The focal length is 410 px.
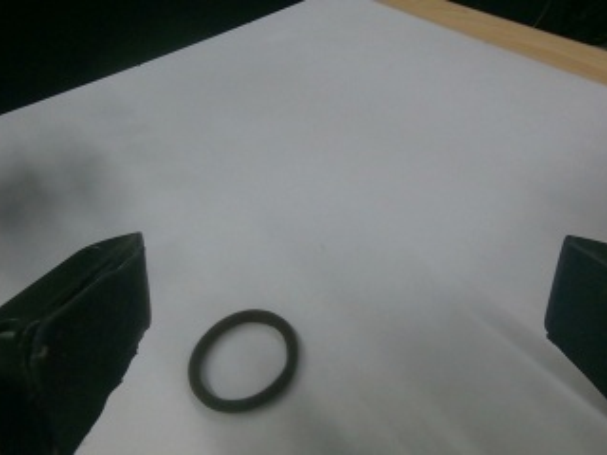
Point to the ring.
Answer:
[243, 361]

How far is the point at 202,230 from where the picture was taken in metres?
0.242

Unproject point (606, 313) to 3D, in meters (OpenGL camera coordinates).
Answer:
(0.055, -0.016, -0.075)

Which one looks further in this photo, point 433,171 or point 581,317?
point 433,171

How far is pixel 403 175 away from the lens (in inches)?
10.28

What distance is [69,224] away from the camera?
0.828 feet

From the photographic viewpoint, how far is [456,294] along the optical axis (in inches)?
7.93

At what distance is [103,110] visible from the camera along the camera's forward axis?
0.340 m

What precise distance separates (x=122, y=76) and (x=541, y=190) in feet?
1.168

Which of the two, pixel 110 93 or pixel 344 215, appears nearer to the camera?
pixel 344 215

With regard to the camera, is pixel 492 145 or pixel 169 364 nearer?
pixel 169 364

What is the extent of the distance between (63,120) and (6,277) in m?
0.161

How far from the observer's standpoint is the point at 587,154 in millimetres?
262

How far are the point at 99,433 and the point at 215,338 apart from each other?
0.059 metres

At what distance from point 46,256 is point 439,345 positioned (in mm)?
218

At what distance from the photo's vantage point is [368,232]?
0.762ft

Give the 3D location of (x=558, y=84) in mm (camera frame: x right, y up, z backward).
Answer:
(198, 111, -318)

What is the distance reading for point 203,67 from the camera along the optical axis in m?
0.380
